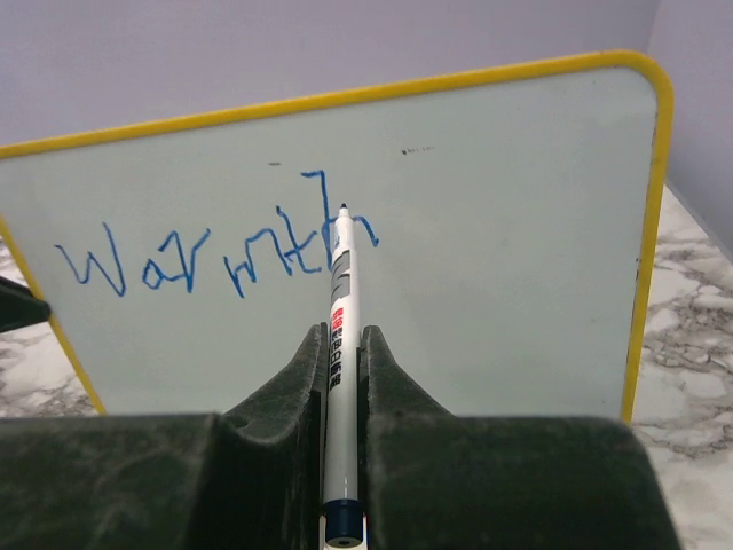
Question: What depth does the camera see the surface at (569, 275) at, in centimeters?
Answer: 21.5 cm

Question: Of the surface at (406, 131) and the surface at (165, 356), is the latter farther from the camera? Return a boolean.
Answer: True

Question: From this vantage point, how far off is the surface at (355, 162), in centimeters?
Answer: 20.8 cm

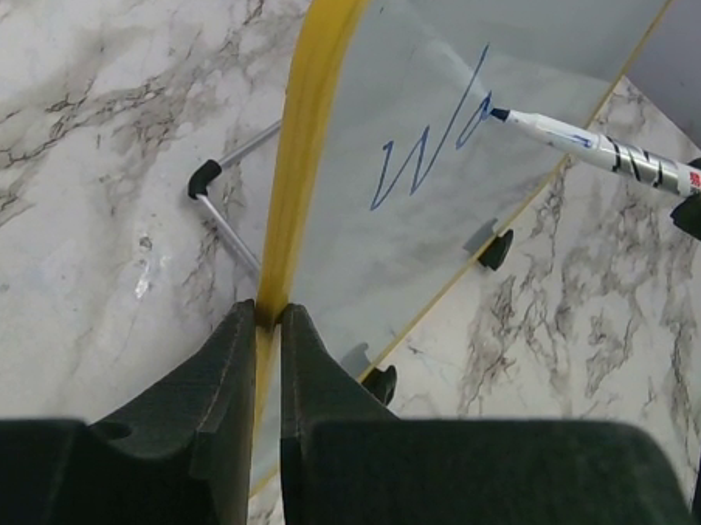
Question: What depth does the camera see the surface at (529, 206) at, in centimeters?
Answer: 48.7 cm

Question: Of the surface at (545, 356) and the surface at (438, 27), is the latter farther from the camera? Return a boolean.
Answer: False

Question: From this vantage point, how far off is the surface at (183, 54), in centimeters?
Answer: 37.6 cm

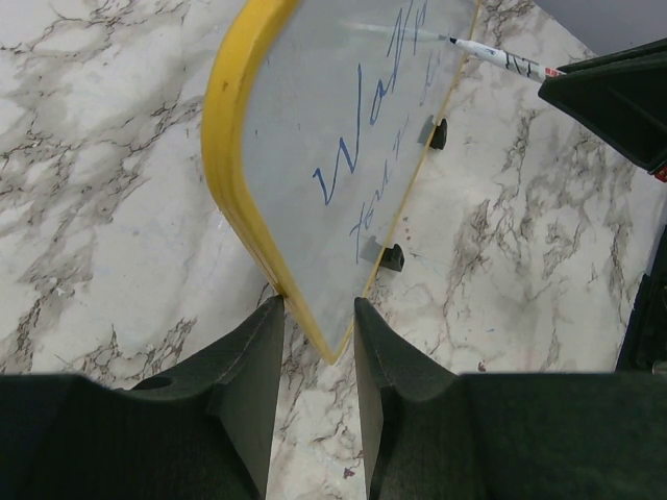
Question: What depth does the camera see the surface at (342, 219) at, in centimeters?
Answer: 18.1 cm

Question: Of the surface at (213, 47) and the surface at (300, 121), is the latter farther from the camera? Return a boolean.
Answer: False

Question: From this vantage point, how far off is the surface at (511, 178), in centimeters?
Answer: 43.9 cm

